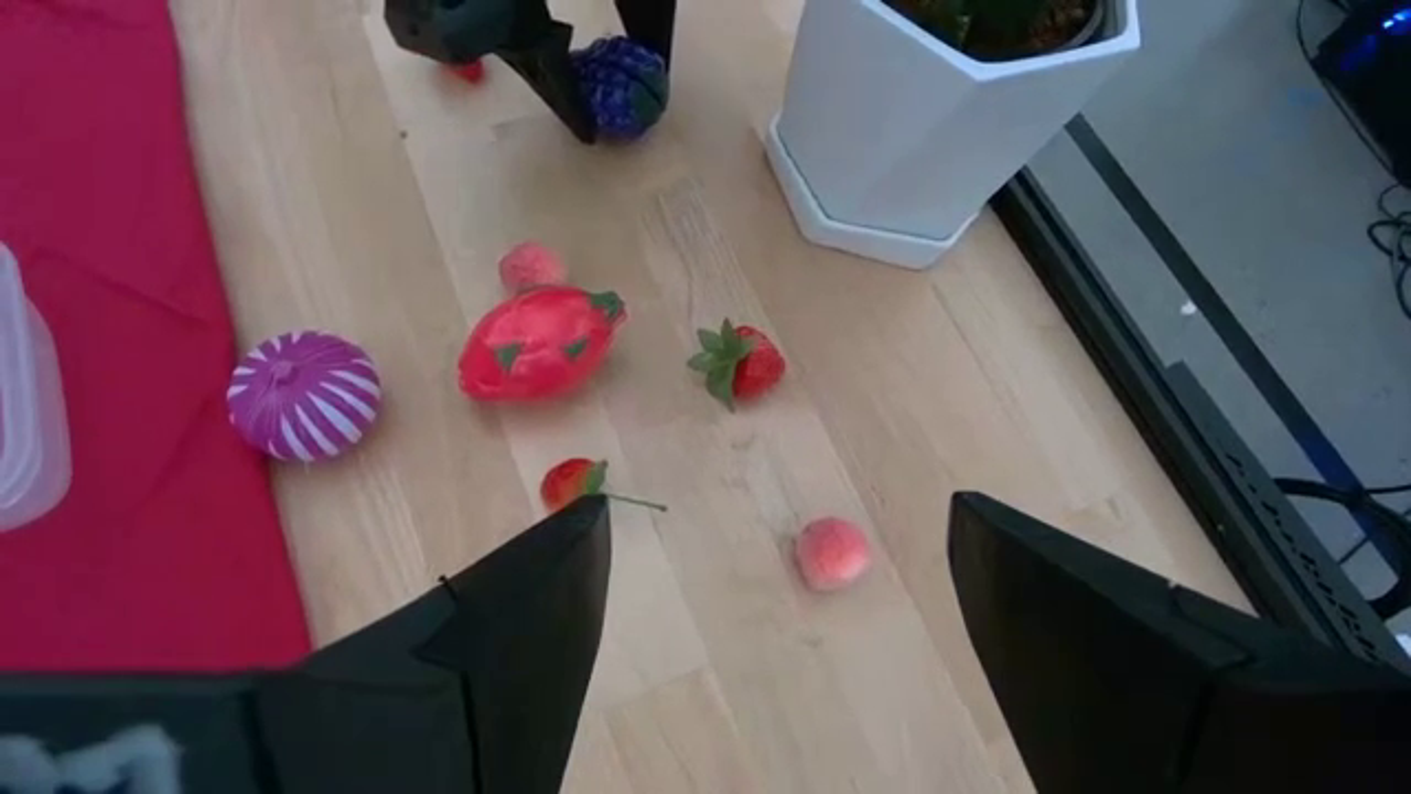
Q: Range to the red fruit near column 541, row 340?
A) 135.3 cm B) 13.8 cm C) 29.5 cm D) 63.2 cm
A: C
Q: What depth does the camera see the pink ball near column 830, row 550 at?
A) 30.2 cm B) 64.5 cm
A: A
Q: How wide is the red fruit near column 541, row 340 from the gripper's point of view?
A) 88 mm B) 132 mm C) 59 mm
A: C
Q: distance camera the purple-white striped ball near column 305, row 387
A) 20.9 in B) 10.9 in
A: B
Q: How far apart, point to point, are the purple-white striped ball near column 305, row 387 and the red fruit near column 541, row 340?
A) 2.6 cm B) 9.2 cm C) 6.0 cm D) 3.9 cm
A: B
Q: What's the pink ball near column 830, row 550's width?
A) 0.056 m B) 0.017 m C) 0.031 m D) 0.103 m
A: C
